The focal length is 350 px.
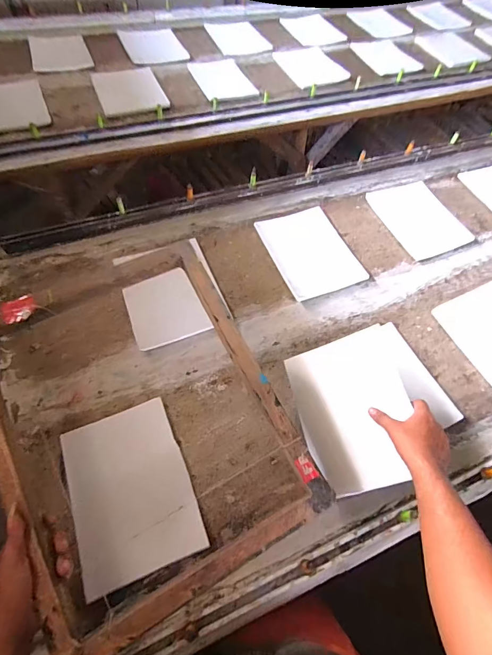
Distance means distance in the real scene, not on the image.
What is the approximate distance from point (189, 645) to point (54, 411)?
0.445 metres

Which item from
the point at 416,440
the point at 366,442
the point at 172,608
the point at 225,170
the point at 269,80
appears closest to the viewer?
the point at 172,608

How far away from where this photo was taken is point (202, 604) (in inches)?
21.60

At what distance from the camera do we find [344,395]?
0.662 meters

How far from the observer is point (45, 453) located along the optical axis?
2.134 ft

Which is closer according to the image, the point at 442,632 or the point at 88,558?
the point at 442,632

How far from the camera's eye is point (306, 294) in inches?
33.64

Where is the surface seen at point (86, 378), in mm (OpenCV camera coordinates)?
(-326, 104, 723)

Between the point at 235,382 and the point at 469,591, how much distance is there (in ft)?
1.570

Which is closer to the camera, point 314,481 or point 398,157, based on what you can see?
point 314,481

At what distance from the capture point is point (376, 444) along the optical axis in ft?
2.019

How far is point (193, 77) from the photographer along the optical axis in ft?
4.085

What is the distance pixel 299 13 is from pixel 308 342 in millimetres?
1495

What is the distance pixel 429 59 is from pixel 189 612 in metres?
1.969

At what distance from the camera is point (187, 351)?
0.771 metres

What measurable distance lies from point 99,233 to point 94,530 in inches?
26.32

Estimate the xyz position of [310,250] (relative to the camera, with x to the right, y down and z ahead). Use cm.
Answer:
(16.9, -20.0, 92.5)

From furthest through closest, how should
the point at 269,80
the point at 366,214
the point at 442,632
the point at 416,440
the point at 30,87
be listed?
1. the point at 269,80
2. the point at 30,87
3. the point at 366,214
4. the point at 416,440
5. the point at 442,632

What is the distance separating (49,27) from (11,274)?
1076 mm

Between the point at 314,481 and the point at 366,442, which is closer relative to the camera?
the point at 314,481

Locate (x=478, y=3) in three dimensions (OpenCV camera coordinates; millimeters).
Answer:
(1074, -1495, 1632)

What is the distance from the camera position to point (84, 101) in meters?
1.169

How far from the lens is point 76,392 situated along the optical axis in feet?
2.320
